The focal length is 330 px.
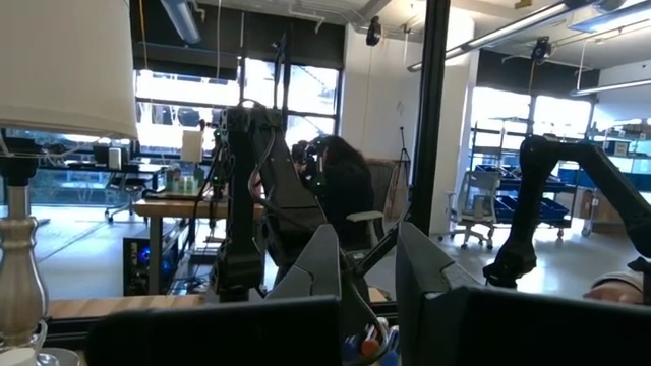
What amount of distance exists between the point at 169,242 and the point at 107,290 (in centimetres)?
64.0

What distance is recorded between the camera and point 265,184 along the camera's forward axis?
0.41 meters

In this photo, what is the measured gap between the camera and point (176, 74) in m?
4.01

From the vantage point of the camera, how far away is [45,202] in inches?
147.11

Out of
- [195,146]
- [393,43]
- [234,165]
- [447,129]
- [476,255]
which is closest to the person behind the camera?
[234,165]

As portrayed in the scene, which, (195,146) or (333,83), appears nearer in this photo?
(195,146)

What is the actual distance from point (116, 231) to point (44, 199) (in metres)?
0.91

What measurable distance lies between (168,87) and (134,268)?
2527 mm

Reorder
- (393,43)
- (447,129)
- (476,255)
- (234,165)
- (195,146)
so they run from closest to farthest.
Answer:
1. (234,165)
2. (195,146)
3. (476,255)
4. (447,129)
5. (393,43)

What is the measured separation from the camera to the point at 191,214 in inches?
68.11

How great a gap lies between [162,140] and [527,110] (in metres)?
4.89

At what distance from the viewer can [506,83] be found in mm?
4687

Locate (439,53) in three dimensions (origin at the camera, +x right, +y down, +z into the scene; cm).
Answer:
(21.1, -25.0, 61.7)

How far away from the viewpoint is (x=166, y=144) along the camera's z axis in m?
3.79

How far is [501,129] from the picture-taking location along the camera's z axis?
14.911 ft

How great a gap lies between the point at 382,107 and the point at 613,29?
2.85 meters

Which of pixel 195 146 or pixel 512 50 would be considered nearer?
pixel 195 146

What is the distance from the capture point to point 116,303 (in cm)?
68.5

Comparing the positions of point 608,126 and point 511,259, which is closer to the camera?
point 511,259

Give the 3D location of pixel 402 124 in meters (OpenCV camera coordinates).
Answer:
(1.035, -0.854, 4.571)

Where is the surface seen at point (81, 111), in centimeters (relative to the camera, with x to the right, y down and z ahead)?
(-27.4, -8.4, 36.4)

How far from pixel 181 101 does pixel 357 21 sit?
97.09 inches

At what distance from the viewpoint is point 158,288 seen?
178.9 cm
